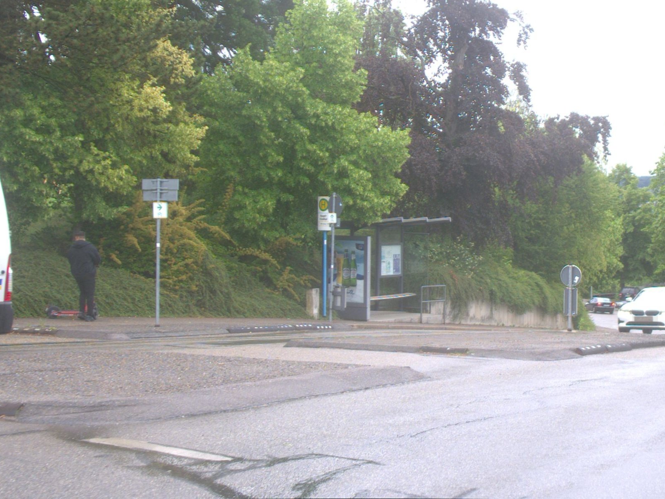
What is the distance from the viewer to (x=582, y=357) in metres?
20.3

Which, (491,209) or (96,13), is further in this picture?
(491,209)

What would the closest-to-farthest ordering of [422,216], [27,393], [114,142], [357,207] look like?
[27,393], [114,142], [357,207], [422,216]

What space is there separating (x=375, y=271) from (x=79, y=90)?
9.60 meters

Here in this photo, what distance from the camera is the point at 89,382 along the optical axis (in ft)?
44.9

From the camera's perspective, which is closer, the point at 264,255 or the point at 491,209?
the point at 264,255

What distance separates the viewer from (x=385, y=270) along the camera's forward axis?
44786 millimetres

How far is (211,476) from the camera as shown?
888 centimetres

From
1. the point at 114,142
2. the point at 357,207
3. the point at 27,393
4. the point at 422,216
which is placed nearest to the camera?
the point at 27,393

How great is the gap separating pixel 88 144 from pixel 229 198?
854 cm

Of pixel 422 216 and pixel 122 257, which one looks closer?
pixel 122 257

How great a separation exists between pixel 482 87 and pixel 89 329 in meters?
25.4

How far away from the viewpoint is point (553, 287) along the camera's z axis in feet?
174

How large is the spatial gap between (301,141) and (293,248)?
3.02m

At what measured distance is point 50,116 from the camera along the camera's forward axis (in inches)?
1187

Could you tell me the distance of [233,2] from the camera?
4469 cm

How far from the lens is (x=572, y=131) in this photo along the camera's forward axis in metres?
50.0

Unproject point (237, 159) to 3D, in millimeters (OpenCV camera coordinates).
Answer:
(-2505, -2353, 37405)

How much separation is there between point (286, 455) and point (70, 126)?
72.1 ft

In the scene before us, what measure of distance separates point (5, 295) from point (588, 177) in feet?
134

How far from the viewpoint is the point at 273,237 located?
37.8 meters

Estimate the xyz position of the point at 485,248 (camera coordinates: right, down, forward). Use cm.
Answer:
(525, -2, 4873)

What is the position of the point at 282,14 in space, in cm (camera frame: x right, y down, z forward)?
(-165, -773, 4716)
